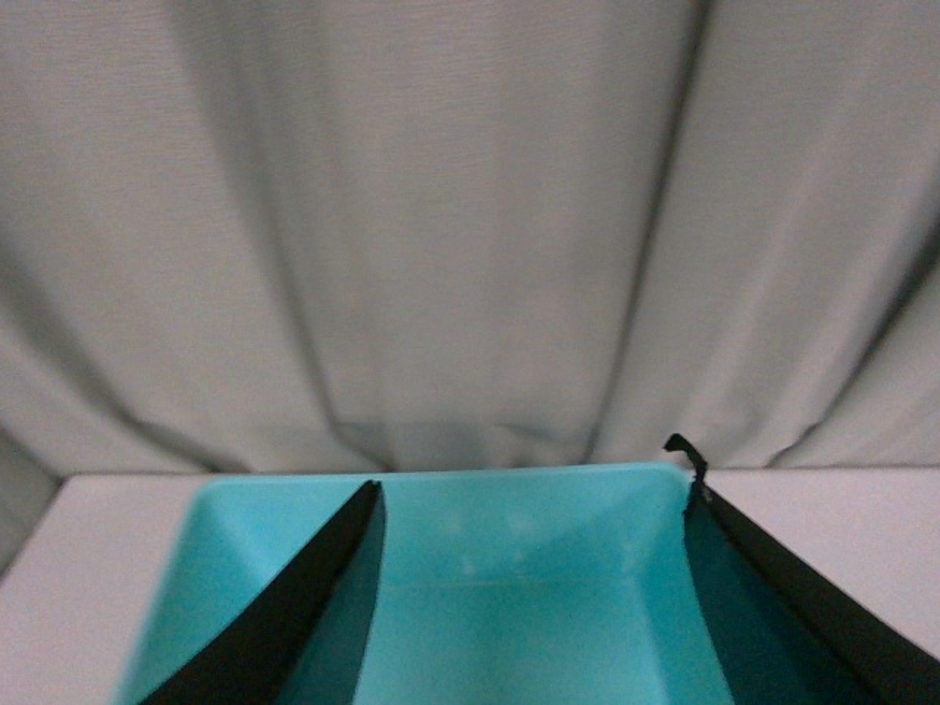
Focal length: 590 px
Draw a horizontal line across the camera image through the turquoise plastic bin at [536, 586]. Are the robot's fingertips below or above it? above
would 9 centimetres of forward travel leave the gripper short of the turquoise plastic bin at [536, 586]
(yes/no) yes
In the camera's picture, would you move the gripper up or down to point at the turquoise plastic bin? down
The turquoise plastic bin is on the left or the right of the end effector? right
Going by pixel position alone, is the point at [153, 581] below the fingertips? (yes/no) yes
